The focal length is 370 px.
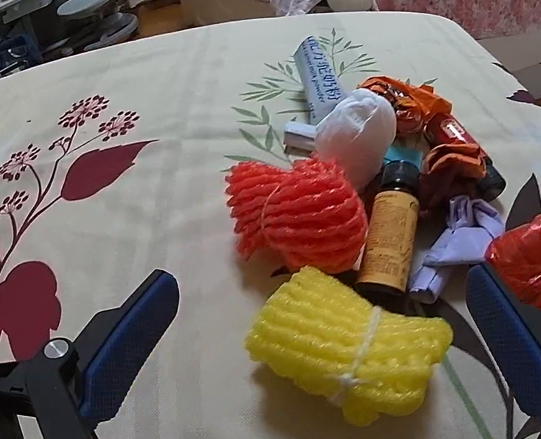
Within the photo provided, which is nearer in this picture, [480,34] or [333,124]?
[333,124]

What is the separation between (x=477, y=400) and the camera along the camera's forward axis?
132mm

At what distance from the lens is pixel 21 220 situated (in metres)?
0.233

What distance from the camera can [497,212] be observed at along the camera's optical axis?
0.180 m

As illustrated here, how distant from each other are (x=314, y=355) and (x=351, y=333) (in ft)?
0.049

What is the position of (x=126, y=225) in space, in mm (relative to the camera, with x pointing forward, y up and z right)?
(220, -6, -92)

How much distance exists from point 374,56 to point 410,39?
0.073m

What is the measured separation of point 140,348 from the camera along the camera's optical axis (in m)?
0.095

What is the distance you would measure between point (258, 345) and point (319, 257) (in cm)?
5.0

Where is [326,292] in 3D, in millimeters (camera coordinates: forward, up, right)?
(133, -28, 20)

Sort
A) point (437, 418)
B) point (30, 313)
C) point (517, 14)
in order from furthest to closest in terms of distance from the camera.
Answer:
point (517, 14)
point (30, 313)
point (437, 418)

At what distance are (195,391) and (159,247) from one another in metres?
0.087

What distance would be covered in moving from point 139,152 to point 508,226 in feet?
0.866

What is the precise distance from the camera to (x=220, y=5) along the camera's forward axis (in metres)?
1.255

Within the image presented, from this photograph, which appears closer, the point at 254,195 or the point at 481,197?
the point at 254,195

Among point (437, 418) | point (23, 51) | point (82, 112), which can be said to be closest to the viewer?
point (437, 418)

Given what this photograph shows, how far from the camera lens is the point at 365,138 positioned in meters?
0.187

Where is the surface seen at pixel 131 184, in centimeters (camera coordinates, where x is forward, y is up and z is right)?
(24.3, 2.2, -9.8)

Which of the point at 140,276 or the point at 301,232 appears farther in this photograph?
the point at 140,276

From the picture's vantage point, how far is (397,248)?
0.525 ft

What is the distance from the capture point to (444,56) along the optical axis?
1.074 ft

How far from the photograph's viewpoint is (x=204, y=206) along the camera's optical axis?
0.223m
